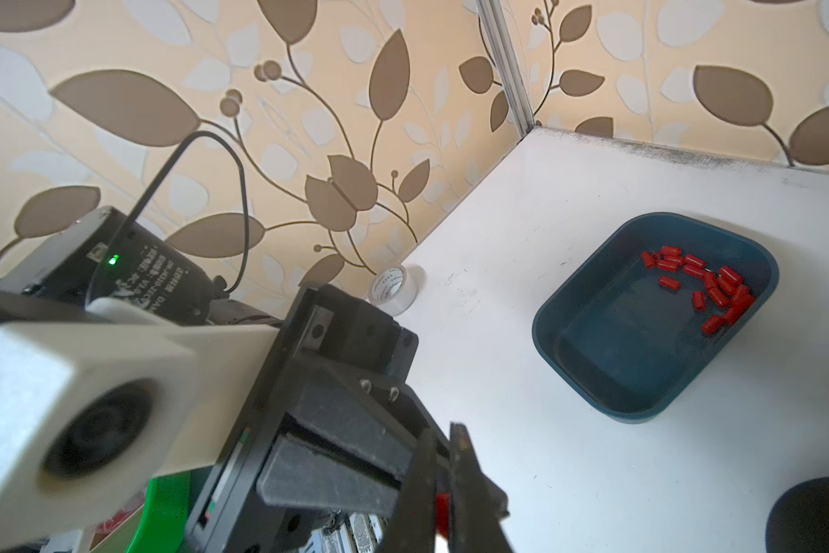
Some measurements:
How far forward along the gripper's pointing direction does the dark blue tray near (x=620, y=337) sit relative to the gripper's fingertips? About 27.0 cm.
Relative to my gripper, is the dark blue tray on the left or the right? Right.
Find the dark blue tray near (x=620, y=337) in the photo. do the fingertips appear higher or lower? Lower.
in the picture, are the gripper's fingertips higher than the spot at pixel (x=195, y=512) Yes.
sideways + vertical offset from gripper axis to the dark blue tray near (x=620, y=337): Right: 23.7 cm; down: 16.8 cm.
